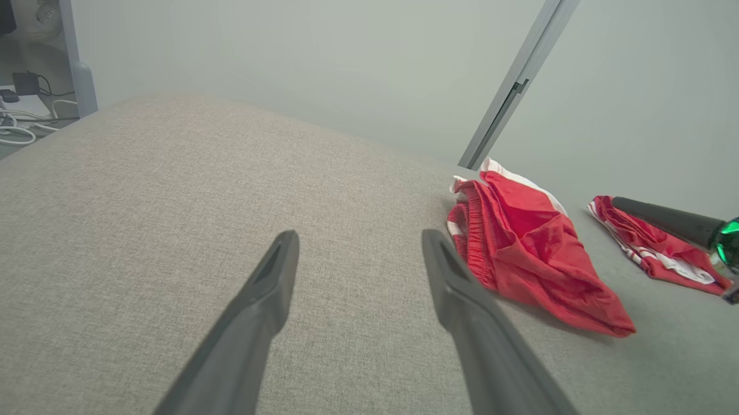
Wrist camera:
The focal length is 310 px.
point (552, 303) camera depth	27.2 cm
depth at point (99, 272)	20.2 cm
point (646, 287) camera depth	38.5 cm
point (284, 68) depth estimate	70.9 cm
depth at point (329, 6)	63.6 cm
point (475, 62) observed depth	70.2 cm
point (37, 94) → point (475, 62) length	142.9 cm
